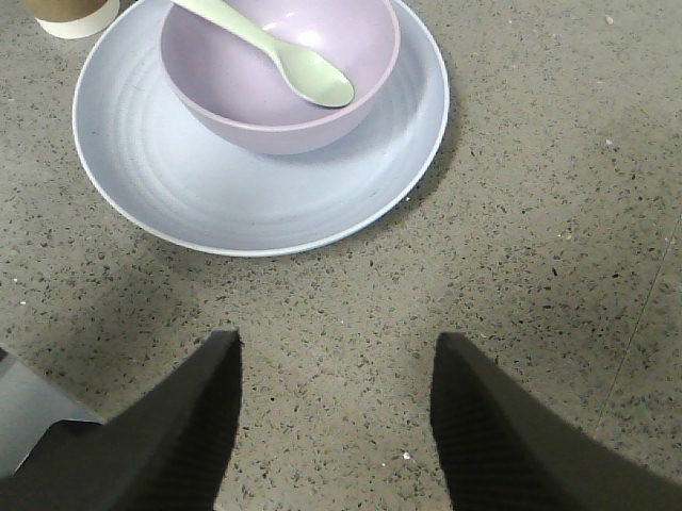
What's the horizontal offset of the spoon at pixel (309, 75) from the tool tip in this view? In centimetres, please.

Left by 1.7cm

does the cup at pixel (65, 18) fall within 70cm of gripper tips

Yes

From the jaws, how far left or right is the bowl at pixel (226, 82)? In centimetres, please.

Left by 6.8cm

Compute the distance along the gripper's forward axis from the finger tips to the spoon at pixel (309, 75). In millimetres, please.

251mm

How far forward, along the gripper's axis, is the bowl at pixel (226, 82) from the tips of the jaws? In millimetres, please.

243mm

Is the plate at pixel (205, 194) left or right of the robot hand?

Left

